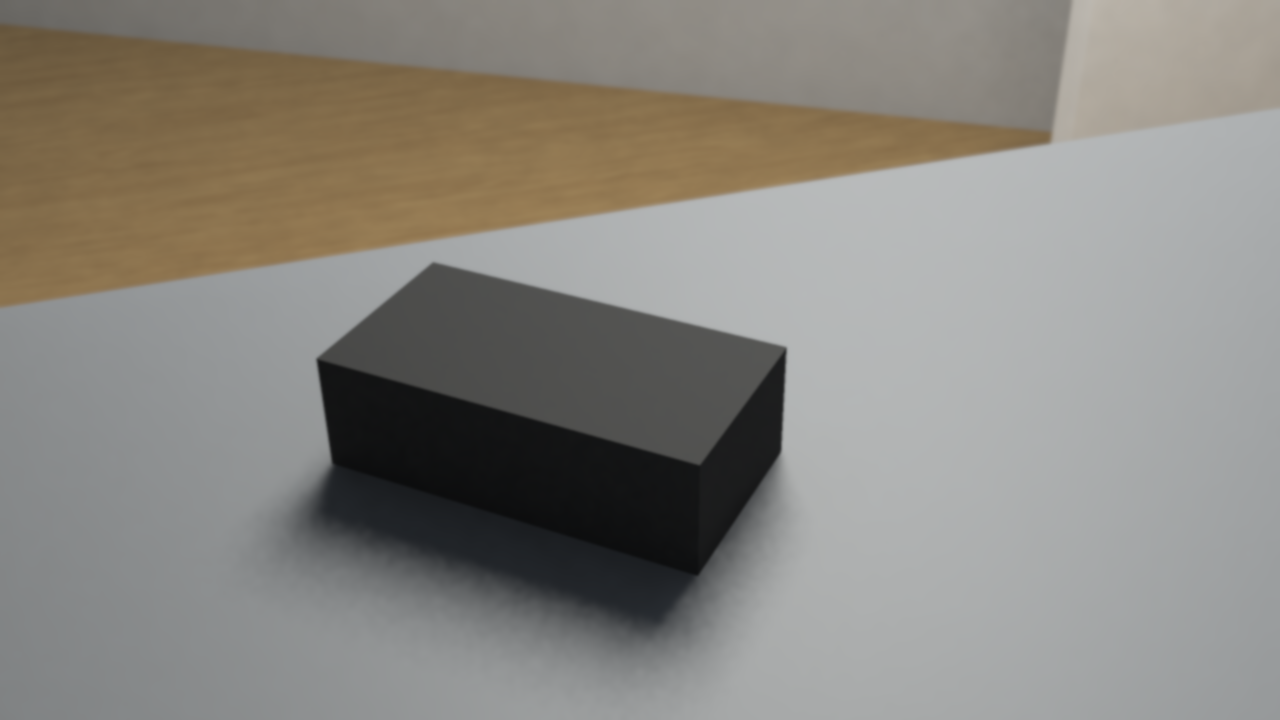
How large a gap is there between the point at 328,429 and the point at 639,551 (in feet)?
0.200

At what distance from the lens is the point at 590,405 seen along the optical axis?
24.4 cm

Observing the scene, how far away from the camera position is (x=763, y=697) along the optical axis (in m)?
0.220

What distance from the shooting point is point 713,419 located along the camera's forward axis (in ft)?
0.789

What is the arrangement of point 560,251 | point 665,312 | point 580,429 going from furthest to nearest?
point 560,251, point 665,312, point 580,429

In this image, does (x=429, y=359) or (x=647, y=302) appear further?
(x=647, y=302)

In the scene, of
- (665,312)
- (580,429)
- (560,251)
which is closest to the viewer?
(580,429)

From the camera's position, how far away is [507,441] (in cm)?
24.6

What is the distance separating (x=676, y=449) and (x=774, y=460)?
0.039 m

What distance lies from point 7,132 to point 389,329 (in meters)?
2.657

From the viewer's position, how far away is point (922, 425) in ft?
0.909

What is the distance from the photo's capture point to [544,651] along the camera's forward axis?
22.8 cm

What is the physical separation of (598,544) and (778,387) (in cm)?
4.1

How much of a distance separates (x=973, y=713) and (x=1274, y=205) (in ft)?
0.614

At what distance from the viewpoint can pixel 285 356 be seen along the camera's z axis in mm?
299

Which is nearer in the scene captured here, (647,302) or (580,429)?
(580,429)

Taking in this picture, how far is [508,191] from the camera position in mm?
2448

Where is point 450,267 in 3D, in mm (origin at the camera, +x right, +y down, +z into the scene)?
(-36, -17, 283)

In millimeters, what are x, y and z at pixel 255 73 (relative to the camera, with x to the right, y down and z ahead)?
(-736, -548, 2881)

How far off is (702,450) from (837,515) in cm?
3.5

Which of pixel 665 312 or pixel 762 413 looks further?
pixel 665 312

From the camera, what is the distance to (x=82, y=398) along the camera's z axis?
287mm

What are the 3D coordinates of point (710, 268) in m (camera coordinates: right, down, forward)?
(0.015, -0.020, 0.327)
